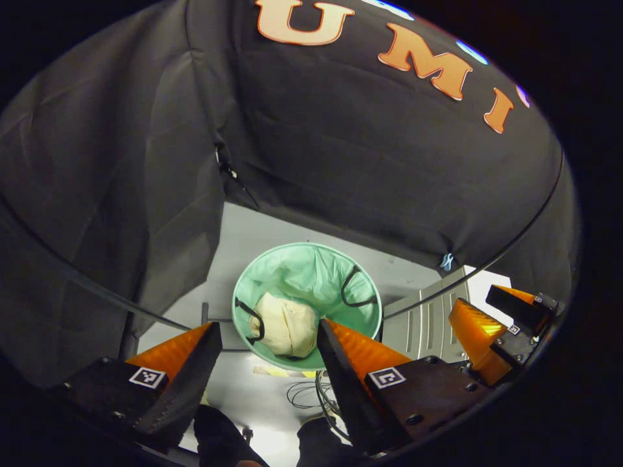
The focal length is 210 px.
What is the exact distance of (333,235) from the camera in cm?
125.0

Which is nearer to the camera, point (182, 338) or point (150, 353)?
point (150, 353)

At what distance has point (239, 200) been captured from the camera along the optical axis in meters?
1.191

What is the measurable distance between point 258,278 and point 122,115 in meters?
0.718

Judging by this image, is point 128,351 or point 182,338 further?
point 128,351

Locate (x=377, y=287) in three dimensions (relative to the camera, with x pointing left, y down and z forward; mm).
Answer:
(-392, 347, 1127)

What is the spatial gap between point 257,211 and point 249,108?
69.4cm

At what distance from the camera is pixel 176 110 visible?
50.3 centimetres

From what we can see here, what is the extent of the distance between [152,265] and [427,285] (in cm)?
162.2

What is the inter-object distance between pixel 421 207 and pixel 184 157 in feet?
3.672

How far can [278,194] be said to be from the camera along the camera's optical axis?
113.1 centimetres

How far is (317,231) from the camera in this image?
4.093 ft

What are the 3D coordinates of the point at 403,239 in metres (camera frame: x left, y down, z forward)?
(-0.568, 0.036, 1.190)

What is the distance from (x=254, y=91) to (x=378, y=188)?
0.728 m

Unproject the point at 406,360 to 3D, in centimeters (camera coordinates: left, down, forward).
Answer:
(-5.5, 7.4, 8.2)

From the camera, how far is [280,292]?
0.805 m

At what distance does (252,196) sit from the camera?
46.24 inches

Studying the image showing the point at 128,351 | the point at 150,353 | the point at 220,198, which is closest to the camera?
the point at 150,353

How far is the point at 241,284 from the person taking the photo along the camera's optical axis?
48.8cm

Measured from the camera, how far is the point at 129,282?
511 mm

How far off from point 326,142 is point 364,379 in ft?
2.873

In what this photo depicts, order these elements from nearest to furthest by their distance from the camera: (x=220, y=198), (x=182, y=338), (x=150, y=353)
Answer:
(x=150, y=353) → (x=182, y=338) → (x=220, y=198)

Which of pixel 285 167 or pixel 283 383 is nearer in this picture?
pixel 283 383
